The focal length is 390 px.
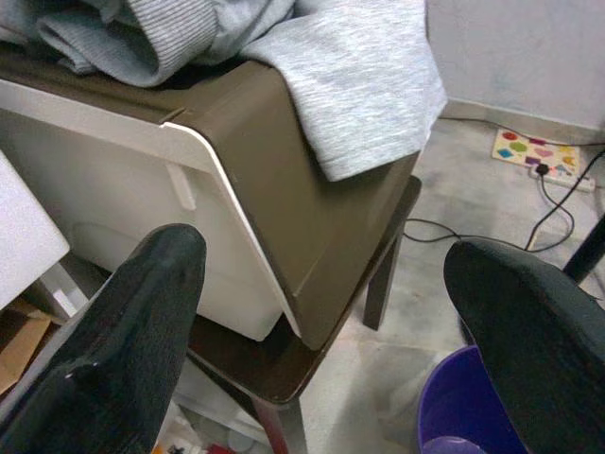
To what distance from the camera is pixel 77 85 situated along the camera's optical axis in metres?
0.201

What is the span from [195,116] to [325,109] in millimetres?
76

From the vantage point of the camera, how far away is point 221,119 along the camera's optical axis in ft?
0.585

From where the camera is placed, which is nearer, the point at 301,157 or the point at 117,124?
the point at 117,124

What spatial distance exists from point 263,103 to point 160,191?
80 mm

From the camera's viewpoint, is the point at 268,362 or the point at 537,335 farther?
the point at 268,362

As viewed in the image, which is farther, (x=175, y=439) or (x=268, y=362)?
(x=175, y=439)

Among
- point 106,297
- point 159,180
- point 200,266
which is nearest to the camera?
point 106,297

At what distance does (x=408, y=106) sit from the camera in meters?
0.254

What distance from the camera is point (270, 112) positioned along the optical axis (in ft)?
0.656

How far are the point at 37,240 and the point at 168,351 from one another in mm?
252

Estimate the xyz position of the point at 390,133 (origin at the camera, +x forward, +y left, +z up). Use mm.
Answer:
(241, -55, 60)

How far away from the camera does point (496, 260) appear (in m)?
0.081

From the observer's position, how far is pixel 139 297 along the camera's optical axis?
0.216 feet

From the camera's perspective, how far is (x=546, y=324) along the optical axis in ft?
0.215

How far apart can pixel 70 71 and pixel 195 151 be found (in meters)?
0.101

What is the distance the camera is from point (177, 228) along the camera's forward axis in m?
0.092

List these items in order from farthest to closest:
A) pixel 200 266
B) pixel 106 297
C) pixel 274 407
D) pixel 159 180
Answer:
pixel 274 407 → pixel 159 180 → pixel 200 266 → pixel 106 297

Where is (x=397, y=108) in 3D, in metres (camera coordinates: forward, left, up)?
(0.246, -0.061, 0.078)

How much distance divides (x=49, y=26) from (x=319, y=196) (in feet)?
0.555

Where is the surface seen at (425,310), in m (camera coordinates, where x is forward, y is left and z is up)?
(0.926, -0.296, -0.198)

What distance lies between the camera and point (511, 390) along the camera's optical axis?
7.5cm

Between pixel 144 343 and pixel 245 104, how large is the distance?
150 millimetres
